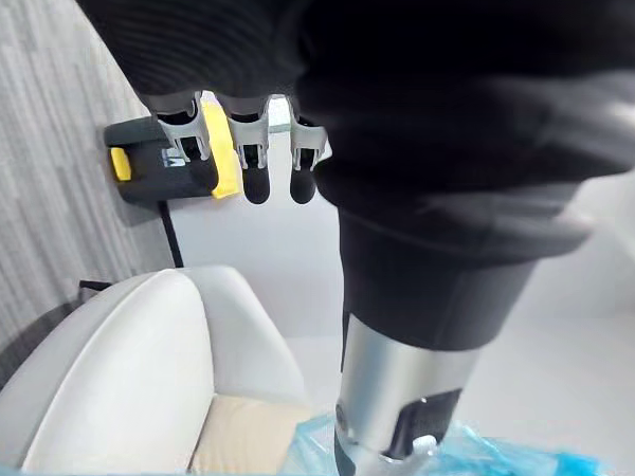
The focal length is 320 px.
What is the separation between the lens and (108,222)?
109.7 centimetres

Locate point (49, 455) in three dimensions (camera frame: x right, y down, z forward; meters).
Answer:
(-0.393, 0.318, 0.457)

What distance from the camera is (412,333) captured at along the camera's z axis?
0.067 m

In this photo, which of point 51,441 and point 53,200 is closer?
point 51,441

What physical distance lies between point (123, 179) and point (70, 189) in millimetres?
257

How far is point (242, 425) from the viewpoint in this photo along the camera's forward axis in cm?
86.5

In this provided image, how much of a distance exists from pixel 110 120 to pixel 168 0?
1.379m

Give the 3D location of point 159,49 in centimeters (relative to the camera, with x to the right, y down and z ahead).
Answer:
(-2.7, -3.3, 5.6)

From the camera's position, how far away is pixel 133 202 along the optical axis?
1.254 m

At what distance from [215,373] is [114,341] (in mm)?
474

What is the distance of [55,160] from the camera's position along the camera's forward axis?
91.1cm

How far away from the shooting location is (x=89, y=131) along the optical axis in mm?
1050

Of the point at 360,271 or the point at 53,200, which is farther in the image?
the point at 53,200

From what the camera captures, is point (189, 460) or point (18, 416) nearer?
point (18, 416)

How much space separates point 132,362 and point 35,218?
53.3 cm

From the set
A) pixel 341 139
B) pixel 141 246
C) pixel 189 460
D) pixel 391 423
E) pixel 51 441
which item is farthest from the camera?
pixel 141 246

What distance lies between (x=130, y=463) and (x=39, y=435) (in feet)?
0.484

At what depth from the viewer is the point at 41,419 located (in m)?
0.495

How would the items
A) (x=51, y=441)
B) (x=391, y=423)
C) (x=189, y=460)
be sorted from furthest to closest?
(x=189, y=460) > (x=51, y=441) > (x=391, y=423)

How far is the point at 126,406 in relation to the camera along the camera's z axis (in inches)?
21.86

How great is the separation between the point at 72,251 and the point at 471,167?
45.72 inches

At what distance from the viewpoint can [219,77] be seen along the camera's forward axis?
0.062 metres

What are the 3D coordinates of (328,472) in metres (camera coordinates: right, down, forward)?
(0.006, 0.123, 0.166)
